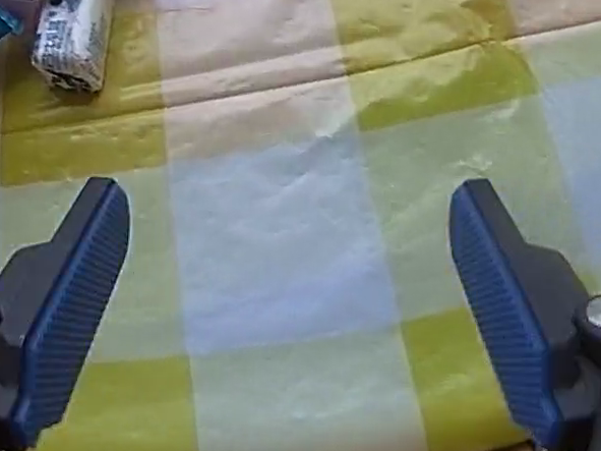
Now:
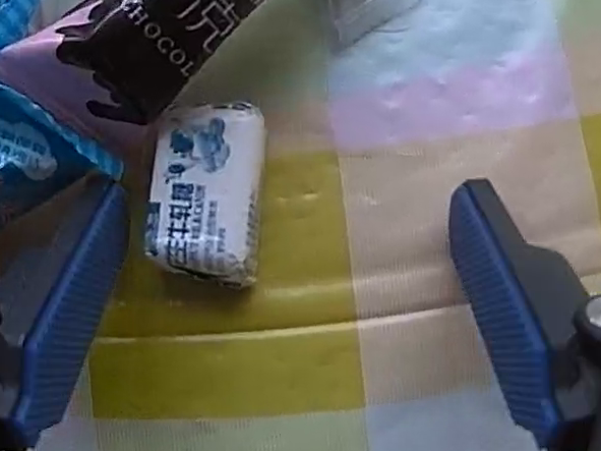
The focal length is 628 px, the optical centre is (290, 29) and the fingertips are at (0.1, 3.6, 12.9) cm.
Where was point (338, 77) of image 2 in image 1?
out of view
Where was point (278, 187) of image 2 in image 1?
[120, 32]
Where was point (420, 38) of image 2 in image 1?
out of view
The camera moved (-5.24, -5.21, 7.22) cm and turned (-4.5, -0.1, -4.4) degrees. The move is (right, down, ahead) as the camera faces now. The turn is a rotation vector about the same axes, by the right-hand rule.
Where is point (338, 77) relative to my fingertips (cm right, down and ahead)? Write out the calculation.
In image 1: out of view, so can't triangulate
Depth: about 13.9 cm
Right of the camera = (x - centre x) * depth / focal length = (338 - 290) * 13.9 / 628 = 1.1 cm
Down from the camera = (y - centre y) * depth / focal length = (77 - 29) * 13.9 / 628 = 1.1 cm
From the fingertips = (right, down, depth) - fingertips = (1.1, 1.1, 13.9) - (0.1, 3.6, 12.9) = (1.0, -2.5, 1.0) cm
Between the fingers? no
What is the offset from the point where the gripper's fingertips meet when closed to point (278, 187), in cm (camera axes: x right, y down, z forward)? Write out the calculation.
In image 1: (120, 32)
Lens distortion: small
Without the rotation = (120, 32) rotated by (4.5, 0.1, 4.4) degrees = (123, -30)
Shift in y = -30 - 187 = -217 px
Pixels from centre = -30 - 29 = -59 px
Depth = (focal length * move down - pixels from centre * move ahead) / shift = (628 * (-5.21) - (-59) * 7.22) / (-217) = (-3271.88 - (-425.98)) / (-217) = -2845.9 / (-217) = 13.1 cm
Right of the camera = (x - centre x) * depth / focal length = (278 - 290) * 13.1 / 628 = -0.3 cm
Down from the camera = (y - centre y) * depth / focal length = (187 - 29) * 13.1 / 628 = 3.3 cm
From the fingertips = (right, down, depth) - fingertips = (-0.3, 3.3, 13.1) - (0.1, 3.6, 12.9) = (-0.4, -0.3, 0.2) cm
Between the fingers? yes
